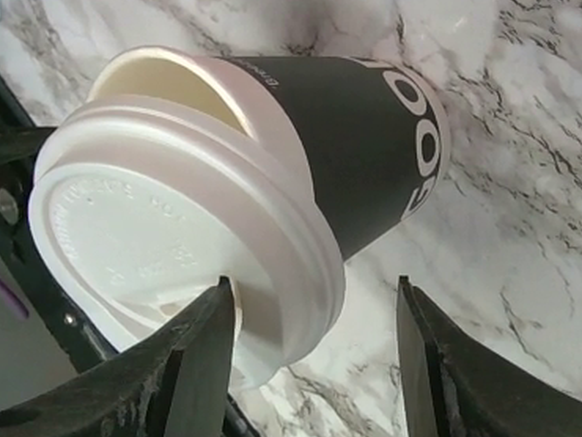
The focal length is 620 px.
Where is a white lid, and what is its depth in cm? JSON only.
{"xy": [154, 200], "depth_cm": 14.1}
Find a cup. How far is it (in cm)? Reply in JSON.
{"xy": [197, 172], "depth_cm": 13.7}
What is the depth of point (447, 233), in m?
0.25
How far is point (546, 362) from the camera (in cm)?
23.6
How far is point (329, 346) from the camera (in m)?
0.31
